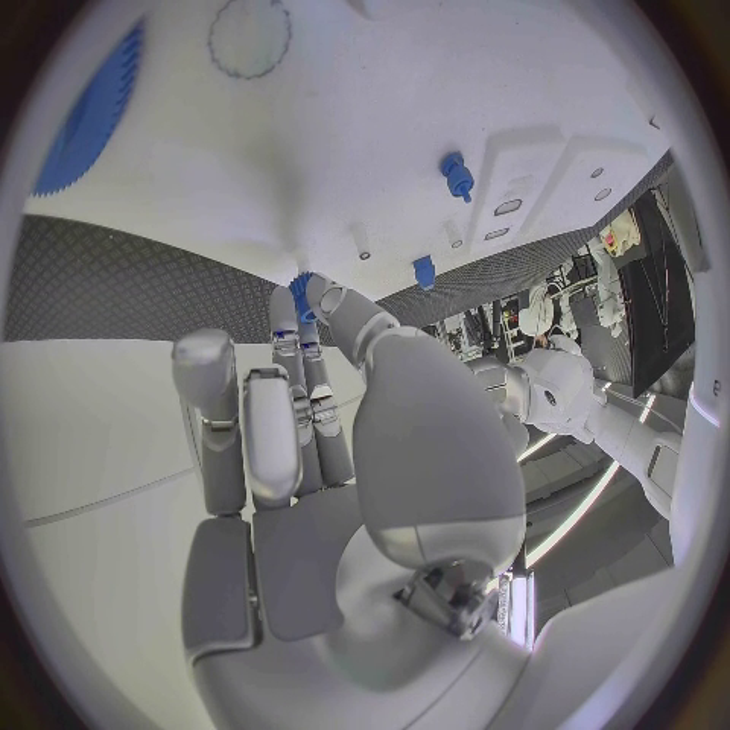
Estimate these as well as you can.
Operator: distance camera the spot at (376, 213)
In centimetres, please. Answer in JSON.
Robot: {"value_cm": 11.7}
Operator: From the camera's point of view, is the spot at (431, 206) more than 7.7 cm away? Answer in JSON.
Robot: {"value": true}
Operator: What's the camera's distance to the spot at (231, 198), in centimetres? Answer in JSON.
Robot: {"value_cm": 7.3}
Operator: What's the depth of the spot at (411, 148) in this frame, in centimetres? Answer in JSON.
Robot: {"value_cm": 7.6}
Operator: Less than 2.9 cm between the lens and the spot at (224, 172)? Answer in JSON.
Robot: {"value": false}
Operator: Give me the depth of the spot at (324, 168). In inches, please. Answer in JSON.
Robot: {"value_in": 3.1}
